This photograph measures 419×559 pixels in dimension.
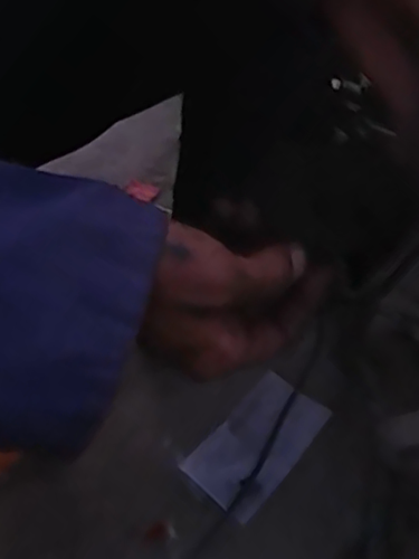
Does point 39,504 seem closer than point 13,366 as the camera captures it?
No

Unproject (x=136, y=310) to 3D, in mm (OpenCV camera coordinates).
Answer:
(-30, 13, 276)

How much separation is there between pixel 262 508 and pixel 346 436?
0.105 meters

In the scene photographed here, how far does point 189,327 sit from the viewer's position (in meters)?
0.301

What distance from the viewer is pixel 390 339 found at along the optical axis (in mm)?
677

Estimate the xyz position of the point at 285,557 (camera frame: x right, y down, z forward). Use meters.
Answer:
(0.062, 0.226, 0.539)

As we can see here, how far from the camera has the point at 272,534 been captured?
556mm

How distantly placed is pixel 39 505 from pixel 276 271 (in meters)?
0.376

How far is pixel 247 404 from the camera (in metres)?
0.644

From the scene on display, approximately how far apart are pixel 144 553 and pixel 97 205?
1.198 ft

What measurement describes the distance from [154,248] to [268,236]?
68 millimetres

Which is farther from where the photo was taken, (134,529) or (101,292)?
(134,529)

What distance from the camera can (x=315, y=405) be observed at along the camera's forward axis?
641 mm

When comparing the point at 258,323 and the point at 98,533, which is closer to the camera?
the point at 258,323

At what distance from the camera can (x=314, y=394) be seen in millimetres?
649

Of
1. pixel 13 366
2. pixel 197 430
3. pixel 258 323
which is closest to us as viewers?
pixel 13 366

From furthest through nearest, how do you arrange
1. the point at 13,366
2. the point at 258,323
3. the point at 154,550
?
the point at 154,550
the point at 258,323
the point at 13,366

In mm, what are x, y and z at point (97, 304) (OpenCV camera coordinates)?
(-45, 10, 271)

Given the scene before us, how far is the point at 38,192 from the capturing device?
0.291 m

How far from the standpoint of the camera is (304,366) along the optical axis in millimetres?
669

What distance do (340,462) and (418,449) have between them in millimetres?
198

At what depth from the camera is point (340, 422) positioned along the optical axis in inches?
24.69

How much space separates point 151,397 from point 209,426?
61 mm
